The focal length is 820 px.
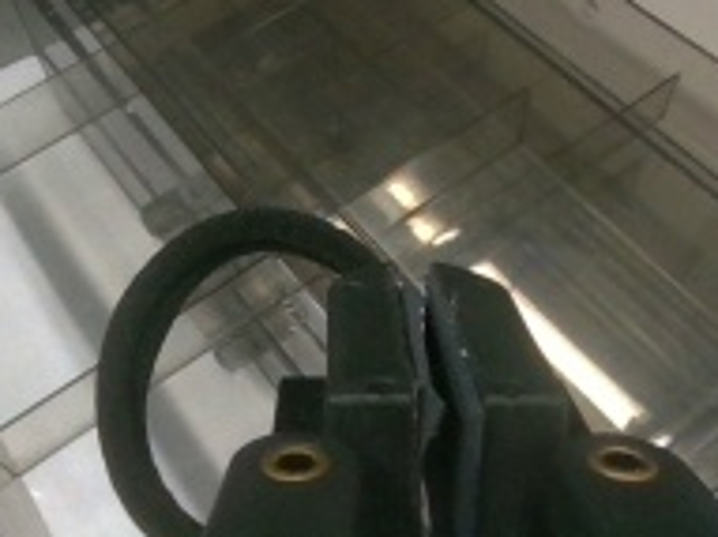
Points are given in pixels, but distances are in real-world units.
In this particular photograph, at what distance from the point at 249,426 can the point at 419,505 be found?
0.157 metres

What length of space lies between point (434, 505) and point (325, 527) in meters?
0.025

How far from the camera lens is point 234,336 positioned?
0.240 metres

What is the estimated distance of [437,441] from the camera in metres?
0.084

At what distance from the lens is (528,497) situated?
77mm

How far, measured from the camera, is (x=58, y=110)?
0.963 feet

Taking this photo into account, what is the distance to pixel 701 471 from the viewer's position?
0.117 metres

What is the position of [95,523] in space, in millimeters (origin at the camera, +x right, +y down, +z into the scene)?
(-71, 69, 217)

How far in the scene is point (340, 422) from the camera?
7.7 cm

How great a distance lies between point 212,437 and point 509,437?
0.167 metres

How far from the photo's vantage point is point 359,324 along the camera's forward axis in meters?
0.092

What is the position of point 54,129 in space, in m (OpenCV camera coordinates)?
(-0.110, -0.050, 0.293)

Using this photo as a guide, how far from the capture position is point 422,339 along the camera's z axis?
98mm

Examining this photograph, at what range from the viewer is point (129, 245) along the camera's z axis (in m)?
0.266

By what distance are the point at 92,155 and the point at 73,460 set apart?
0.112 metres

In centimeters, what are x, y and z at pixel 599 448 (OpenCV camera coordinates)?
(2.2, 1.6, 7.4)

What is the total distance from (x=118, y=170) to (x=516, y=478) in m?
0.228

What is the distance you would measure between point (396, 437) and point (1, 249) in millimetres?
226
